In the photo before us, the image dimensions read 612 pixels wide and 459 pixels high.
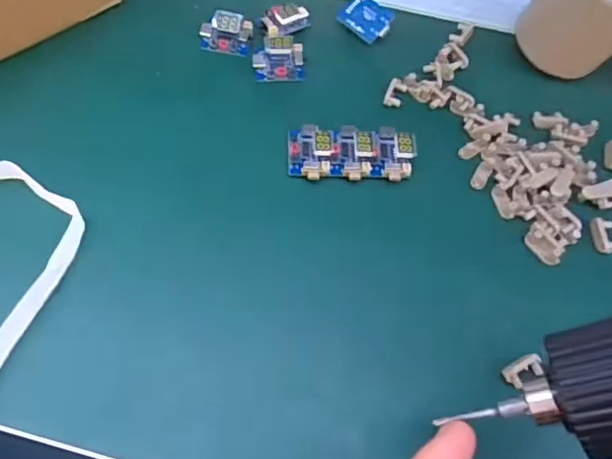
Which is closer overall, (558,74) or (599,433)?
(599,433)

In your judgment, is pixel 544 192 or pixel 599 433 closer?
pixel 599 433

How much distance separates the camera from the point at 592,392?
0.14 meters

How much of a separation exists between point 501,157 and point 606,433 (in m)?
0.20

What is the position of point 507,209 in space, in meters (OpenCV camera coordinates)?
(0.105, -0.010, 0.297)

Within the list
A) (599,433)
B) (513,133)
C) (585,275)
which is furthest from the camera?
(513,133)

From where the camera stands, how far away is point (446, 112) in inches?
12.80

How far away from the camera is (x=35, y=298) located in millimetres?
248

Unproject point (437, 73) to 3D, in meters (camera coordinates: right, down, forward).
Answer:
(0.077, -0.092, 0.333)

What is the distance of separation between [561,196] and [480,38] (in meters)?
0.12

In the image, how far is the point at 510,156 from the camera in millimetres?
311

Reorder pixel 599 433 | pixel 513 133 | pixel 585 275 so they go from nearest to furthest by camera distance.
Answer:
pixel 599 433
pixel 585 275
pixel 513 133

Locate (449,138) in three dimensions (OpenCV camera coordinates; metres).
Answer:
(0.080, -0.051, 0.317)

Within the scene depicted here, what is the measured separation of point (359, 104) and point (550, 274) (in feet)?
0.45

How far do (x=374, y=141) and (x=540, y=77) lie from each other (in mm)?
124

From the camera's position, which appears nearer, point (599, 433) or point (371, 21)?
point (599, 433)

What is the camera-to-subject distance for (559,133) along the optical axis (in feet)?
1.06

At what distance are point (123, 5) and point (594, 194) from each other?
0.30 metres

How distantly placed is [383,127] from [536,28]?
11.4 centimetres

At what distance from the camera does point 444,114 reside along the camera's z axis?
0.32m

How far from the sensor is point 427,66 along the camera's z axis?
1.102 feet

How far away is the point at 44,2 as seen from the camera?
1.055ft

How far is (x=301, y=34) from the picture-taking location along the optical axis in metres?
0.34
